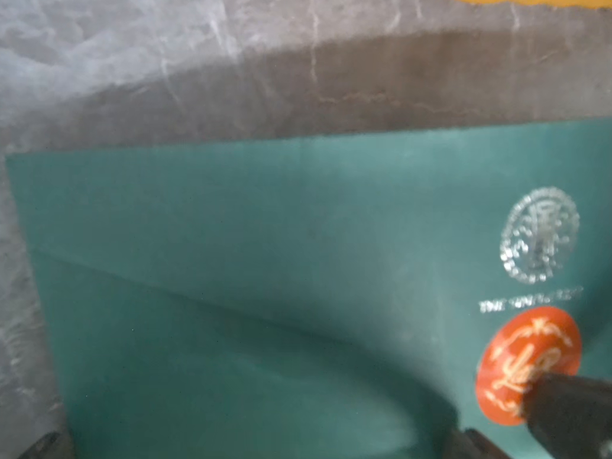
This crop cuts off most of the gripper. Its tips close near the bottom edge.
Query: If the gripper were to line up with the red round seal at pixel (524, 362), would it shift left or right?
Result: Right
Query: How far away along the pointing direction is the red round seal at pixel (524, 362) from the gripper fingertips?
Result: 0.4 in
